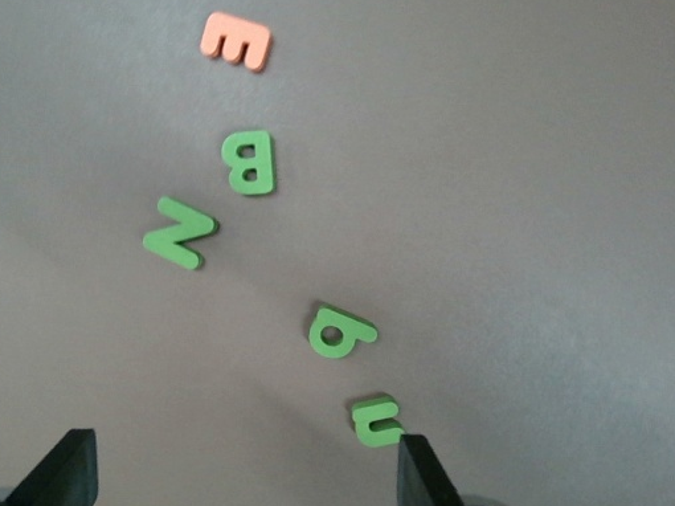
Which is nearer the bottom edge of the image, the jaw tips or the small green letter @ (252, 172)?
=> the jaw tips
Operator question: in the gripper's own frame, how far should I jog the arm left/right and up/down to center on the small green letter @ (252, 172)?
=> left by 0.005 meters, up by 0.100 meters
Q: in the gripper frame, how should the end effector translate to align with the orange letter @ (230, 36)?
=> left by 0.014 meters, up by 0.165 meters
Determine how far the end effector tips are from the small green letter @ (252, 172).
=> 0.148 meters
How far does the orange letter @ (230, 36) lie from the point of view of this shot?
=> 0.250 meters
